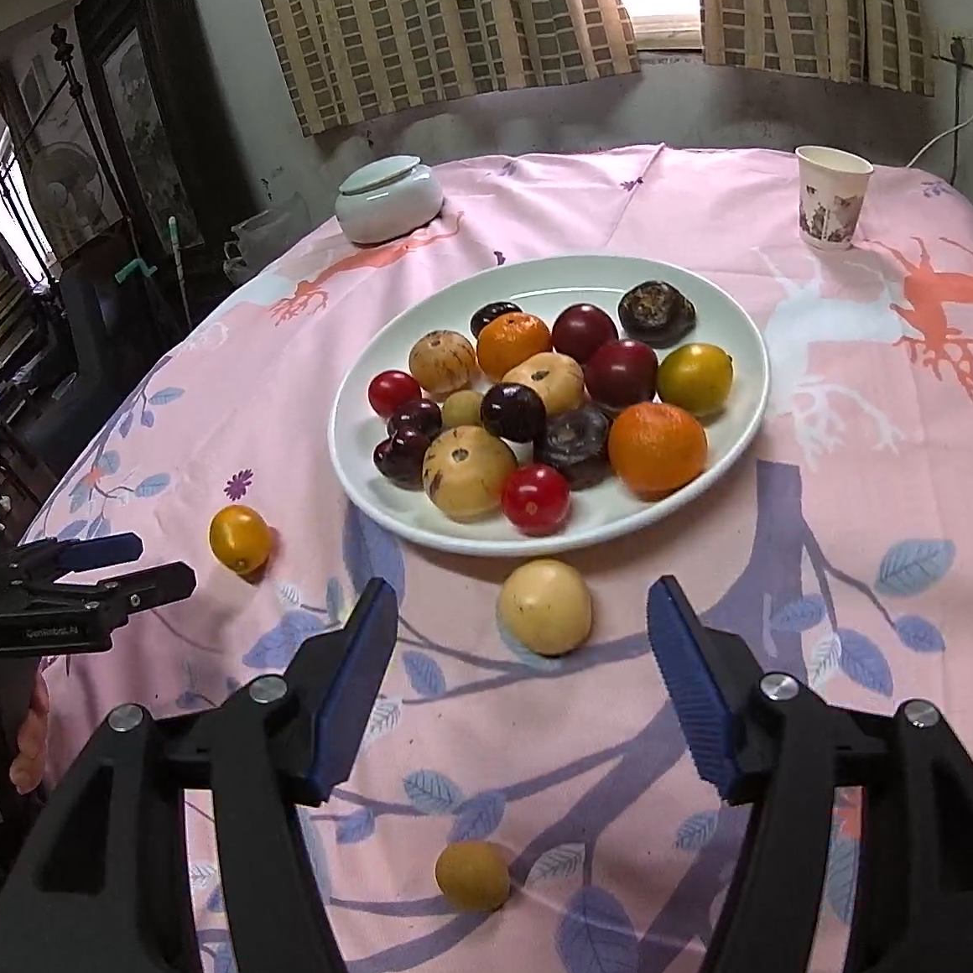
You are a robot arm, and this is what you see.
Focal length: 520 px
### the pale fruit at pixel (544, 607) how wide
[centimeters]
roughly 3.7 cm

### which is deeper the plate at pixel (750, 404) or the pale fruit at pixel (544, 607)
the plate

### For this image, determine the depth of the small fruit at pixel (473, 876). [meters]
roughly 0.130 m

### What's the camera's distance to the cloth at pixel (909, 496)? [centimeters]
roughly 20.2 cm

